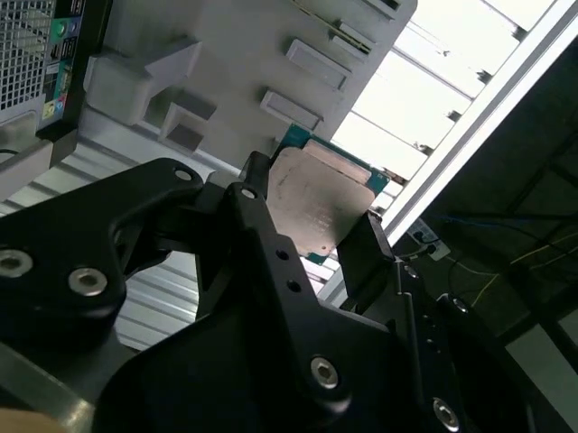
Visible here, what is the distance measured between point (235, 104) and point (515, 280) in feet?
4.956

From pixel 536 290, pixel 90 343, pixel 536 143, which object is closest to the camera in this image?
pixel 90 343

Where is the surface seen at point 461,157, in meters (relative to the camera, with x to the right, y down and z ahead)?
(0.173, -0.056, 0.354)

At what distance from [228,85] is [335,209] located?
21.9 cm

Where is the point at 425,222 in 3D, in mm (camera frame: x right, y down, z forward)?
(512, 31, 1323)

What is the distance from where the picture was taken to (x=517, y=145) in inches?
46.00

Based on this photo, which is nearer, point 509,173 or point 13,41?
point 13,41

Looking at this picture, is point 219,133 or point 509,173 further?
point 509,173

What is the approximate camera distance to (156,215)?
0.099 meters

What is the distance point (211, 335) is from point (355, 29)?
29.4cm

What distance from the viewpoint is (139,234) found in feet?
0.324

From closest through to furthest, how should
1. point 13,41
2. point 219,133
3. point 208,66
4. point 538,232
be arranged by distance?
point 13,41
point 208,66
point 219,133
point 538,232

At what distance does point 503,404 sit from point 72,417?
93 mm

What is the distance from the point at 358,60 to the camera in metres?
0.306

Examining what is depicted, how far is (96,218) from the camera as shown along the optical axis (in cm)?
7.6

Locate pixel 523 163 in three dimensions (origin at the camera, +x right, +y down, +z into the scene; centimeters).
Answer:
(79.8, -17.0, 119.9)

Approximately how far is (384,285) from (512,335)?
6.217ft

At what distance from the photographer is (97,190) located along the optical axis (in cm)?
8.4

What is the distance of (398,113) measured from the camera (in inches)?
13.22

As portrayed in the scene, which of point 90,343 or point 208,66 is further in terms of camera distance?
point 208,66

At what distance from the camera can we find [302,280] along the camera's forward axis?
8.3 cm

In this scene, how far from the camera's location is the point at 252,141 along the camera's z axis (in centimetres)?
34.9

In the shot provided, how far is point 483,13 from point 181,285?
1.415 ft
